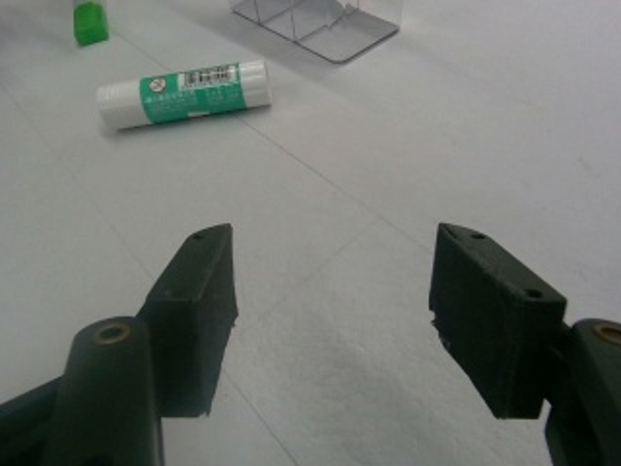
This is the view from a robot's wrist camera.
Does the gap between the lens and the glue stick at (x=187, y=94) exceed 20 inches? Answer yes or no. No
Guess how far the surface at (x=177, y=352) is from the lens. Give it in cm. 7.0 centimetres
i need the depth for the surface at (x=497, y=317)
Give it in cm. 7.7 centimetres
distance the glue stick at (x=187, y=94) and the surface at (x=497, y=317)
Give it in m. 0.205 metres
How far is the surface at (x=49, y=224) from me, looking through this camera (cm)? 20.9 centimetres
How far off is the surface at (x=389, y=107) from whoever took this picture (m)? 0.235 metres
